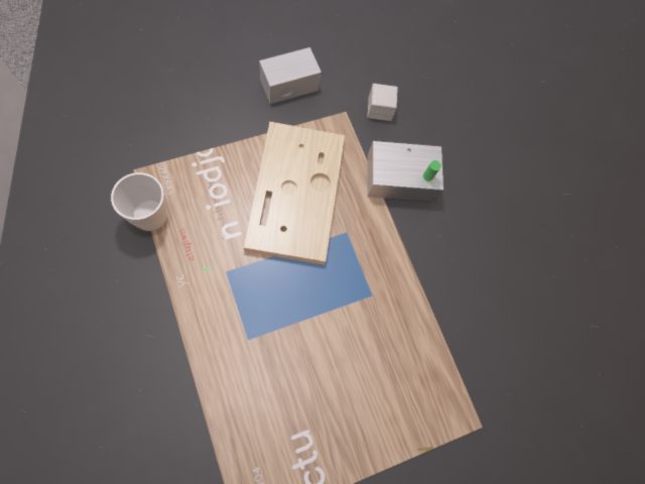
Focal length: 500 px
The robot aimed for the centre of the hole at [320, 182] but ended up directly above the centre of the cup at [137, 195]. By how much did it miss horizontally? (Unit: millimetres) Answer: 181
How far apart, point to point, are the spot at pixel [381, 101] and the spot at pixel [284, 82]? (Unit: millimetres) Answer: 110
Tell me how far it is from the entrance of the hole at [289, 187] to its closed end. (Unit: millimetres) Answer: 5
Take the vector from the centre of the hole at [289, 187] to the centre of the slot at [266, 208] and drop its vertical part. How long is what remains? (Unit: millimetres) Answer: 34
